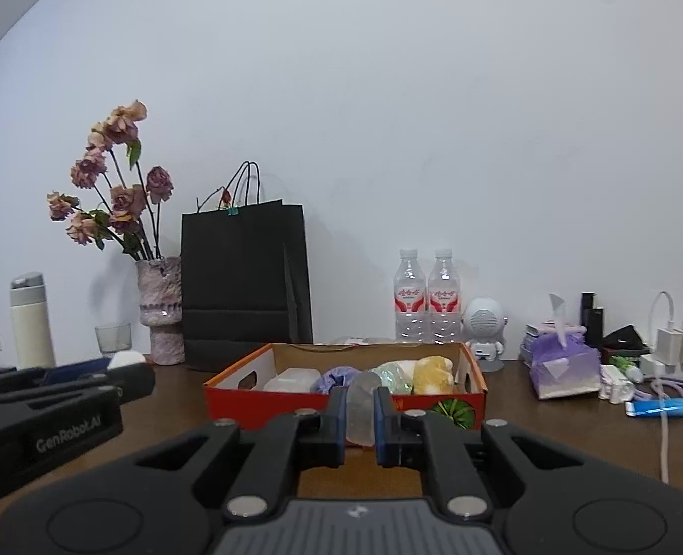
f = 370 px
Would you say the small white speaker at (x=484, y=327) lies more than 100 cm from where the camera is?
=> No.
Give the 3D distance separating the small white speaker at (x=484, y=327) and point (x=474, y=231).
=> Around 19.2 cm.
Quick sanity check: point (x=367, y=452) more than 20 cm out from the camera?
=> Yes.
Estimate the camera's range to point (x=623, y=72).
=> Around 58.0 cm.
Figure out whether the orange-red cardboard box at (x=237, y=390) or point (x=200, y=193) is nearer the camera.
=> The orange-red cardboard box at (x=237, y=390).
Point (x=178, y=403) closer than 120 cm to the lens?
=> Yes.
